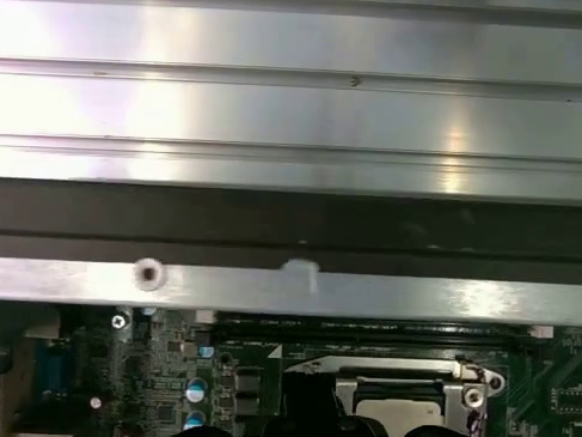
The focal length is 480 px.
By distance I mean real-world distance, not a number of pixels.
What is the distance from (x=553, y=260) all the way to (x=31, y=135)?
0.252 metres

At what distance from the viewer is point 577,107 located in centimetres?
25.7

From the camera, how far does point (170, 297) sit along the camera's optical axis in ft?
0.236

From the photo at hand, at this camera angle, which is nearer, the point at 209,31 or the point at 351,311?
the point at 351,311

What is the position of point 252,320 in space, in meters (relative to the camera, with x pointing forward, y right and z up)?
(0.219, -0.018, -0.047)

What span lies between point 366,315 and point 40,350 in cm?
18.3

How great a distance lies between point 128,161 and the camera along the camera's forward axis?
248 millimetres

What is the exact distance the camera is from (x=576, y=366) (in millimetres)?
227

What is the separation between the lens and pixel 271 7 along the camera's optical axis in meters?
0.248

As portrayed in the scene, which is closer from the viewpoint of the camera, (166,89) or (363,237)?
(363,237)

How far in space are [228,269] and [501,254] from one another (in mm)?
42

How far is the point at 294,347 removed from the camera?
220 mm

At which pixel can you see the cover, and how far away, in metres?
(458,398), 0.218 metres

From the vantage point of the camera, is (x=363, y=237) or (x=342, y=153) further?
(x=342, y=153)

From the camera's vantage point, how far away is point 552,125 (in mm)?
257

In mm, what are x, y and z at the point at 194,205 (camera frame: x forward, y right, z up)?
(71, -15, 2)

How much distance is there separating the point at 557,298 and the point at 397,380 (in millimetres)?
158

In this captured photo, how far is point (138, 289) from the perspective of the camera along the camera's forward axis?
2.81 inches
